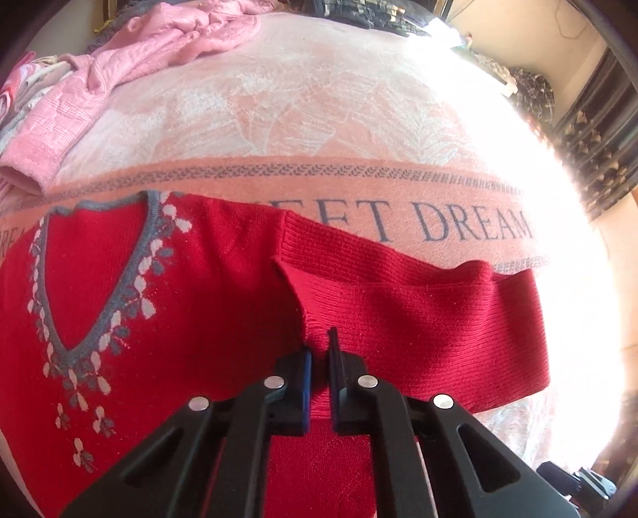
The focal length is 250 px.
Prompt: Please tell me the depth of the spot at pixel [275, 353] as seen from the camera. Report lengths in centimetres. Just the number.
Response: 13.6

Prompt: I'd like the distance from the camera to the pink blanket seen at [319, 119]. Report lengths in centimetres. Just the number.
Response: 23.2

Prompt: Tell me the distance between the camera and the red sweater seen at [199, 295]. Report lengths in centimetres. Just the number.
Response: 14.2

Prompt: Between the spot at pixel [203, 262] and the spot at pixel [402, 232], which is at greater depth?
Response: spot at pixel [402, 232]

